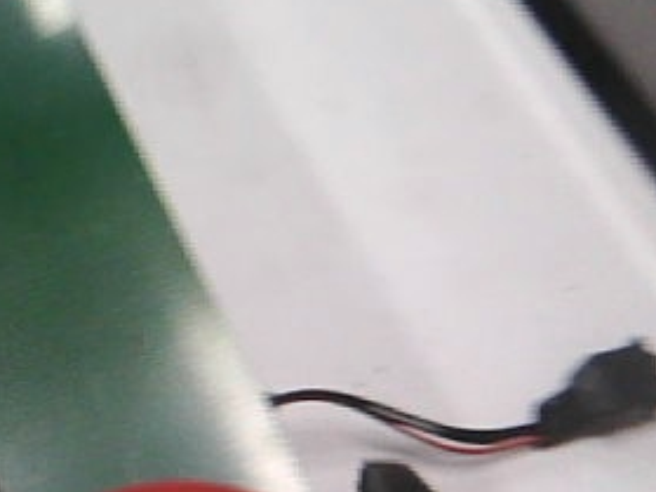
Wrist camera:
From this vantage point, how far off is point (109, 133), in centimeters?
about 27.9 cm
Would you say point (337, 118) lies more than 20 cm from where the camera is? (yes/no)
yes
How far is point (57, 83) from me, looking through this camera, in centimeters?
about 28.5 cm
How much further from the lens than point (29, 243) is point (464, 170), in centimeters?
about 12.6 cm
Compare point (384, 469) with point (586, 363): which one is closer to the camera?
point (384, 469)
